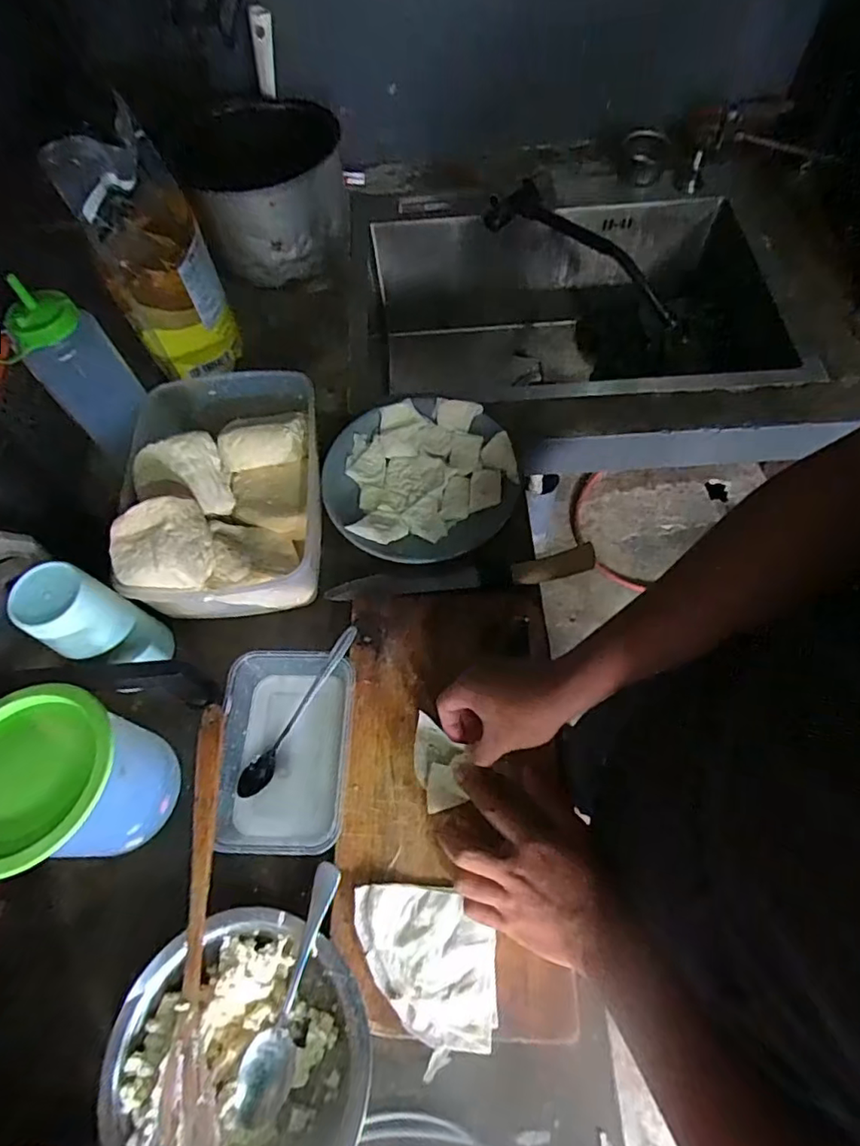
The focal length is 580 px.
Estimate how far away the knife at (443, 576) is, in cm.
61.0
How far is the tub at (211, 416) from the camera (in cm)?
59.9
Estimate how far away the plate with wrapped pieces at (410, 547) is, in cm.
65.7
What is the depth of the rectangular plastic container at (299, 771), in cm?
53.1
